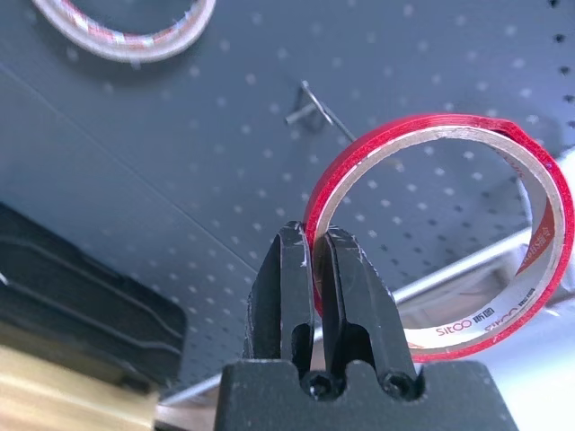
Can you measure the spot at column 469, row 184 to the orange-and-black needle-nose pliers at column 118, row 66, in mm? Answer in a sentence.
I can't spot any orange-and-black needle-nose pliers.
the spot at column 67, row 20 or the bare metal hook nearer to camera
Answer in a sentence.
The spot at column 67, row 20 is closest.
